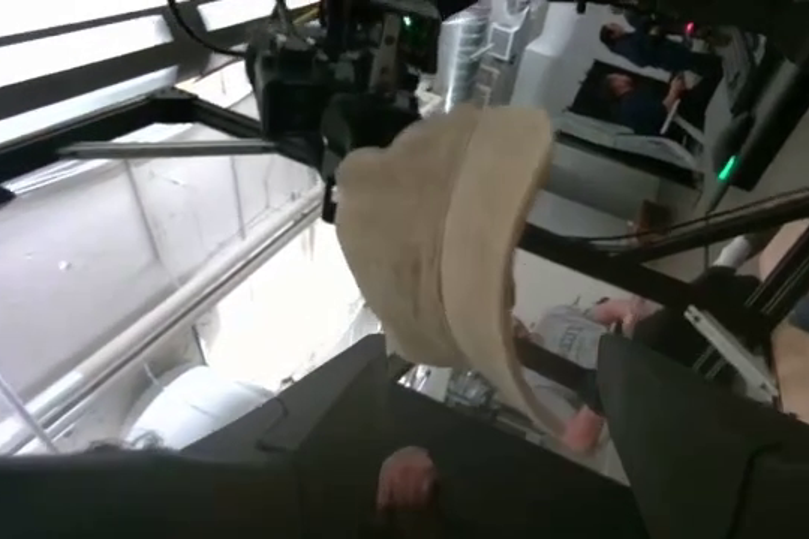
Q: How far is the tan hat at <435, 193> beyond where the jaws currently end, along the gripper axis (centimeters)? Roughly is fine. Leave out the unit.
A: 14
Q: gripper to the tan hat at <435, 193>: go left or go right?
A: left
